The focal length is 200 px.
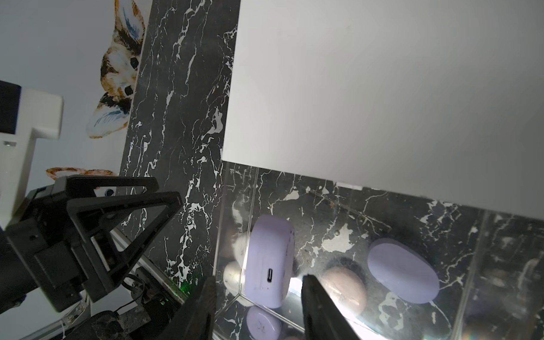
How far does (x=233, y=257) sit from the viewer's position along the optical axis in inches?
12.02

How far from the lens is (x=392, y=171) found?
3.73 inches

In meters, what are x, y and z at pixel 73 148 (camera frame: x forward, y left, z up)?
(0.414, 0.439, 0.044)

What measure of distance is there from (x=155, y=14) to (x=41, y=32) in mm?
190

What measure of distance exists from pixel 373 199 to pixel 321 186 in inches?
2.27

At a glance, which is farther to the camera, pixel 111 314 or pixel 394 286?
pixel 111 314

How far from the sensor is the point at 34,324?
424mm

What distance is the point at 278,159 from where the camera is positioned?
0.117 meters

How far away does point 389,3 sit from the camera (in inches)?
3.75

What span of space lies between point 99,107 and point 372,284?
59.4cm

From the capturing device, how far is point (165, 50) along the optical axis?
0.366m

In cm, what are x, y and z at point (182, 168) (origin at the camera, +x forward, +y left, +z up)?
(35.0, 16.2, 0.2)

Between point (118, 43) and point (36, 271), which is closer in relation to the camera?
point (36, 271)

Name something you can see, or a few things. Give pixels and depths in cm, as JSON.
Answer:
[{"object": "upright lilac case", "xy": [268, 262], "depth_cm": 16.8}, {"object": "flat lilac case", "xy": [402, 270], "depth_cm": 19.7}]

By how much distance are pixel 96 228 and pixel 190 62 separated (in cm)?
29.5

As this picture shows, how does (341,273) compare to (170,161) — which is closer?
(341,273)

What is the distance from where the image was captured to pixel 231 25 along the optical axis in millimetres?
305

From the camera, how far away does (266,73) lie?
0.120 metres
